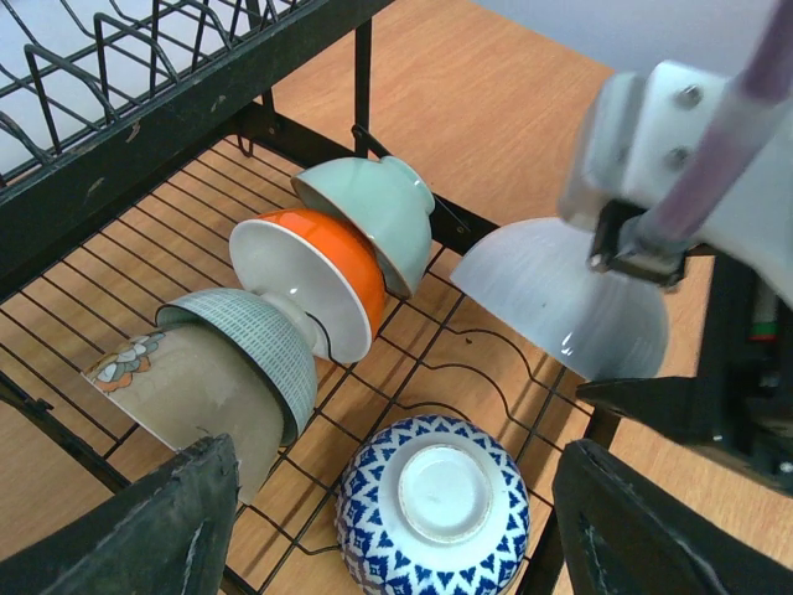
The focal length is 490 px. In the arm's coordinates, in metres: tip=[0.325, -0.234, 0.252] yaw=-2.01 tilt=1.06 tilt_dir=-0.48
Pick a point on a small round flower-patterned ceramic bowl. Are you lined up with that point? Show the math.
Small round flower-patterned ceramic bowl: at (434, 502)
Spot straight below the gripper: (370, 562)
Gap right in the image ≈ 0.031 m
Gap up in the image ≈ 0.026 m
Image right, in the arm's axes = (cos(yaw), sin(yaw)) = (cos(-2.01), sin(-2.01)) = (-0.425, -0.905)
Image up, in the arm's axes = (-sin(yaw), cos(yaw)) = (0.905, -0.425)
Move = gap right × image right + gap up × image up = 0.031 × (-0.425, -0.905) + 0.026 × (0.905, -0.425) = (0.010, -0.039) m
Goal = tip + move = (0.325, -0.234) + (0.010, -0.039) = (0.335, -0.273) m
Distance to move = √(0.010² + (-0.039)²) = 0.040 m
Lined up (within 0.02 m)? 0.040 ≥ 0.02, so no
